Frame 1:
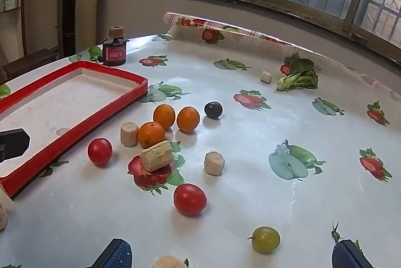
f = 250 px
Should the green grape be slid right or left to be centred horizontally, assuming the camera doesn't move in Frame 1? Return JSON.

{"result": "left"}

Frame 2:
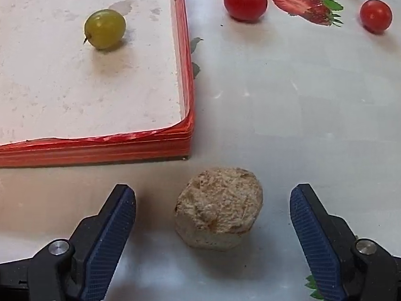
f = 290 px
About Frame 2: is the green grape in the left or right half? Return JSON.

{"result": "left"}

